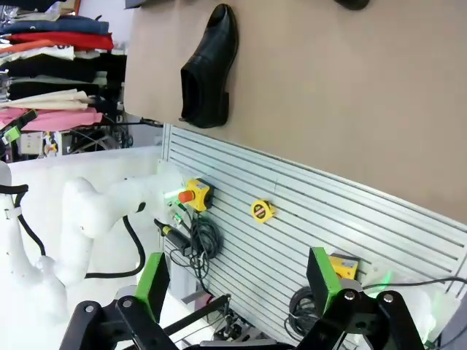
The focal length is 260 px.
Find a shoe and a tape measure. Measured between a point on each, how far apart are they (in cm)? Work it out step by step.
Shoe: pixel (205, 73), depth ≈ 47.2 cm
Tape measure: pixel (263, 211), depth ≈ 68.6 cm
Gap across the image ≈ 31.2 cm
Depth gap = 68.6 − 47.2 = 21.4 cm
Straight-line distance = √(gap across the image² + depth gap²) = √(31.2² + 21.4²) = 37.8 cm
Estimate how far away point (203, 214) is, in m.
0.886
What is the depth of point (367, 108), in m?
0.358
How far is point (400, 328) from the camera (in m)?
0.073
